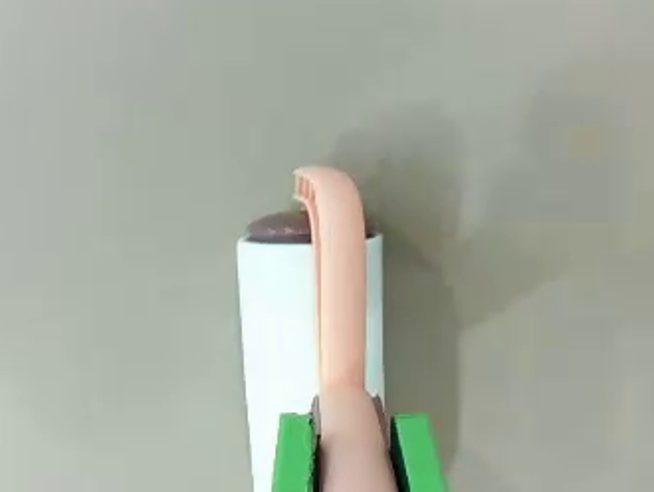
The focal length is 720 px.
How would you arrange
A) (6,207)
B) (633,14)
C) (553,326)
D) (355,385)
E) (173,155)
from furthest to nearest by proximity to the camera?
(6,207) → (173,155) → (553,326) → (633,14) → (355,385)

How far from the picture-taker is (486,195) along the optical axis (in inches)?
8.70

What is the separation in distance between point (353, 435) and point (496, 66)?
5.17 inches

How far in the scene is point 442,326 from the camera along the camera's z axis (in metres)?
0.233

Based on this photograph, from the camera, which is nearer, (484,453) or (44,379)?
(484,453)

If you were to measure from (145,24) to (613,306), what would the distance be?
0.192m

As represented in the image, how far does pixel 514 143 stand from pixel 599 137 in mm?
27

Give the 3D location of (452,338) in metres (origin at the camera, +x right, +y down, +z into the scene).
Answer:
(0.041, 0.030, 0.232)

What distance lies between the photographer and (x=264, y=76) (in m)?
0.242

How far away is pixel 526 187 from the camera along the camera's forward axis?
21.6cm

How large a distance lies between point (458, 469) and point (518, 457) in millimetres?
22

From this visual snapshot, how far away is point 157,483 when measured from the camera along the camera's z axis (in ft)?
0.944

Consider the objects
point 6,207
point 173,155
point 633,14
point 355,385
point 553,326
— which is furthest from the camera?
point 6,207

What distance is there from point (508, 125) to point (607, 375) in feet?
0.282

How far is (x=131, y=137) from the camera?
0.265 meters

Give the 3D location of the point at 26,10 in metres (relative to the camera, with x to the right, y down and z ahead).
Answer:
(-0.128, -0.099, 0.276)

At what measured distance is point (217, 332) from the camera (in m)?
0.264

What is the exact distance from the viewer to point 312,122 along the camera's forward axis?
0.238 m

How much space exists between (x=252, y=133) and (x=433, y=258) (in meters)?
0.076

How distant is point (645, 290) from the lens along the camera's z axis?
0.207m

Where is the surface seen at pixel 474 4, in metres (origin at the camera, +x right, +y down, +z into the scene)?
(0.045, -0.075, 0.212)

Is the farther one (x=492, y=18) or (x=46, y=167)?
(x=46, y=167)
